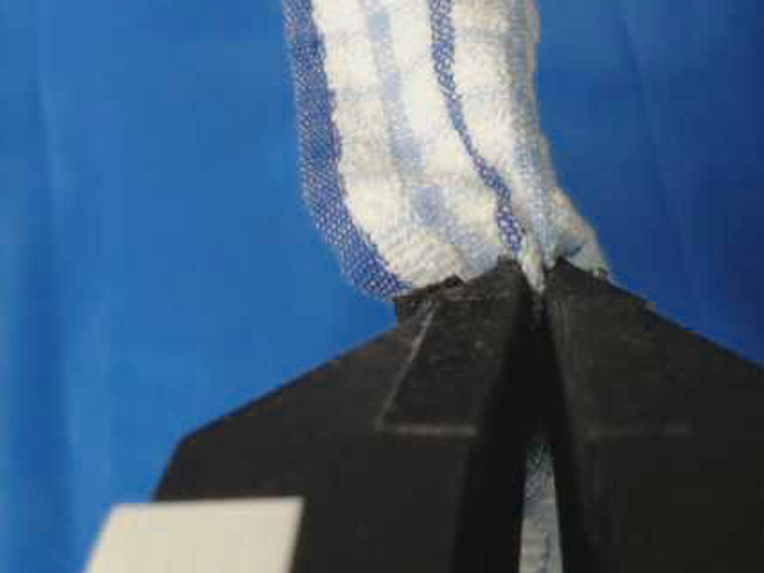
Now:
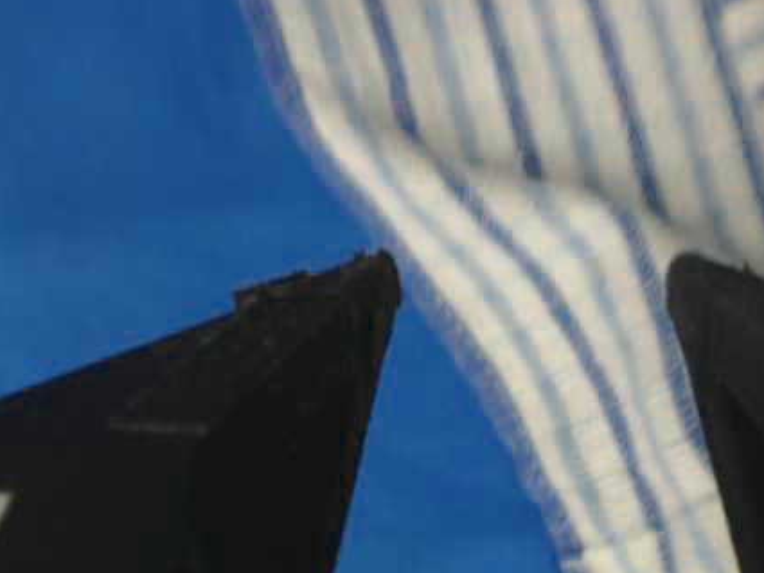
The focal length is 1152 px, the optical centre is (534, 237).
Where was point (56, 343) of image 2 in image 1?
out of view
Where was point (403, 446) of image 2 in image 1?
out of view
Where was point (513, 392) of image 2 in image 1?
out of view
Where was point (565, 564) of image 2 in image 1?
out of view
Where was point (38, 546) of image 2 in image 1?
on the gripper
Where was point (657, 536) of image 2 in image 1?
out of view
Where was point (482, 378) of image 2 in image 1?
out of view
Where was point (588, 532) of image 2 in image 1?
out of view
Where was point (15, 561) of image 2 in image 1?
on the gripper
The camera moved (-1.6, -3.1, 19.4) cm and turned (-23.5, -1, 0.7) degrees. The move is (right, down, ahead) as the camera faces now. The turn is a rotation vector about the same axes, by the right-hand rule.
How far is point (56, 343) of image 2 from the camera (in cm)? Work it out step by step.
In image 1: out of view, so can't triangulate
Depth ≈ 27.7 cm
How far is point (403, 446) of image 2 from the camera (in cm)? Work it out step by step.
In image 1: out of view, so can't triangulate
Depth ≈ 27.9 cm
